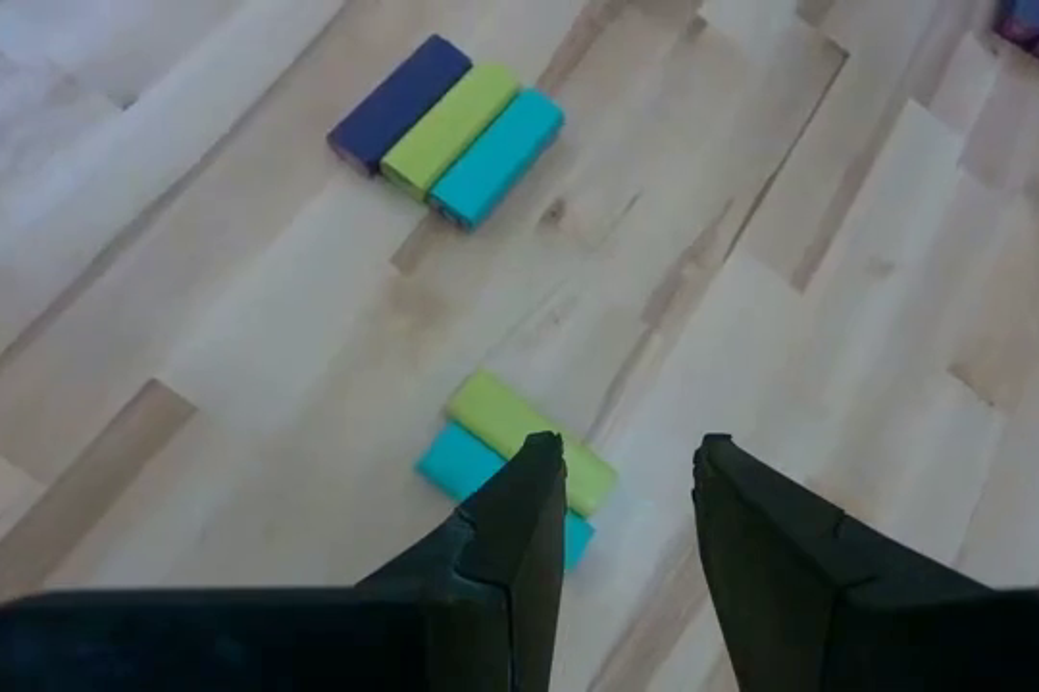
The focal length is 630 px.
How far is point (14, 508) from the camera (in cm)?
23.2
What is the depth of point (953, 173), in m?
0.36
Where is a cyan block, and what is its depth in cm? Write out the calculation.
Position in the image: (481, 175)
Opposite edges: (477, 138), (519, 178)
Size in the image = √((519 - 477)² + (178 - 138)²) = 58 px
Real size ≈ 2.7 cm
Depth = focal length × real size / size in the image = 630 × 2.7 / 58 = 29.3 cm
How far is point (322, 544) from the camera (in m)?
0.25
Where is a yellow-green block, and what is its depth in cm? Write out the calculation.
Position in the image: (435, 143)
Opposite edges: (432, 109), (470, 144)
Size in the image = √((470 - 432)² + (144 - 109)²) = 52 px
Real size ≈ 2.4 cm
Depth = focal length × real size / size in the image = 630 × 2.4 / 52 = 29.1 cm
